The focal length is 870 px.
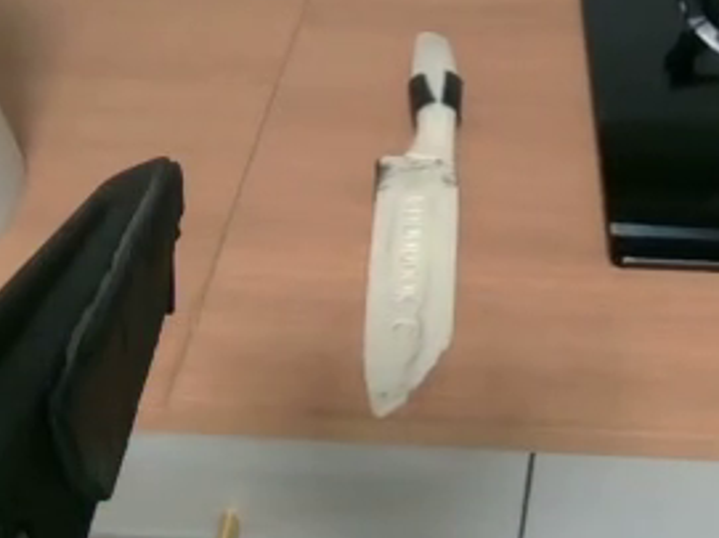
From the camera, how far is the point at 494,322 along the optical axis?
0.379m

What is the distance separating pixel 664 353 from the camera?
0.367 m

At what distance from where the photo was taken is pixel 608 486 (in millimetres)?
427

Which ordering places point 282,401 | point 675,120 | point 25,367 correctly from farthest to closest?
point 675,120 → point 282,401 → point 25,367

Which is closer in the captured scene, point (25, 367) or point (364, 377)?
point (25, 367)

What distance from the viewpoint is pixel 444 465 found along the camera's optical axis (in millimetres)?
421

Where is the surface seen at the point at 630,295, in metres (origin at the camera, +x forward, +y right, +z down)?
(0.386, 0.123, 0.012)

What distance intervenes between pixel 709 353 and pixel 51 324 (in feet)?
1.083

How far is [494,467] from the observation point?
421mm

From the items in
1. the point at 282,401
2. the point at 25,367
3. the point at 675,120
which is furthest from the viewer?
the point at 675,120

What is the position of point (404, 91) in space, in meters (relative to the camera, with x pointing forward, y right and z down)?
(0.481, 0.026, -0.100)

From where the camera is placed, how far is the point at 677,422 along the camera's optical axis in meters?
0.349

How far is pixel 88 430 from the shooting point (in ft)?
0.303

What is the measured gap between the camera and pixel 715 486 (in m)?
0.410

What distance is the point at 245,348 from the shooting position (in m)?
0.375

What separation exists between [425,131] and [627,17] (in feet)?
0.564

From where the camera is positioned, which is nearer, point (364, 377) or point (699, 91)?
point (364, 377)

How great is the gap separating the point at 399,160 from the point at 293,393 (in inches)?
5.04

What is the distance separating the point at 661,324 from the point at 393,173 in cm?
14.3

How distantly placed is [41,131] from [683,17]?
378 millimetres

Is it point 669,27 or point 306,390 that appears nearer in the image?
point 306,390

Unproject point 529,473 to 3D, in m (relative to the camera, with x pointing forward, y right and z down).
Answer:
(0.423, 0.083, 0.099)

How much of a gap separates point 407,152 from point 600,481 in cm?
18.9
